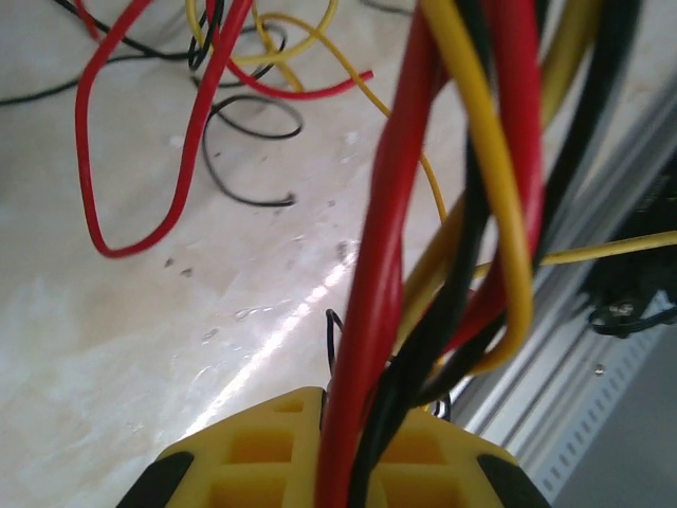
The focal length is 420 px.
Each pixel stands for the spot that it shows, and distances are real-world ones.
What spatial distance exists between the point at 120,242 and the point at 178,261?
24 millimetres

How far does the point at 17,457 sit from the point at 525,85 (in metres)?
0.209

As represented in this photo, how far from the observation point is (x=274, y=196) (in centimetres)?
19.4

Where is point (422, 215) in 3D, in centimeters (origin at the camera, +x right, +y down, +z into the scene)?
(5.1, -2.3, 23.2)

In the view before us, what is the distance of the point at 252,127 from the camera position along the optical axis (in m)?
0.185

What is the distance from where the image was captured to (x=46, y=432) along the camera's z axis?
0.540ft

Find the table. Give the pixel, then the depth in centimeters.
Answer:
(127, 339), 17.3 centimeters

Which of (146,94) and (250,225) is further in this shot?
(250,225)

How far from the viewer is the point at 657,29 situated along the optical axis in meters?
0.305

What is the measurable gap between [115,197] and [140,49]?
0.193ft

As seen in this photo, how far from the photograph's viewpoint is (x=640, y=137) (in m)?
0.314

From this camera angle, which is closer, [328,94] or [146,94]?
[146,94]

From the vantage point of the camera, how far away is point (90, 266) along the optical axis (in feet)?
0.538

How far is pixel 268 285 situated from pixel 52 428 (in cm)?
10.4

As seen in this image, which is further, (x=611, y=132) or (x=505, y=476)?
(x=611, y=132)

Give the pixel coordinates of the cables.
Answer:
(381, 316)

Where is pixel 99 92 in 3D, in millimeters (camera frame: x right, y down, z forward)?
(-89, -63, 158)

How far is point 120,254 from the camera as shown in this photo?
0.550 ft

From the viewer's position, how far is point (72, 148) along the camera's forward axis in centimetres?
15.6
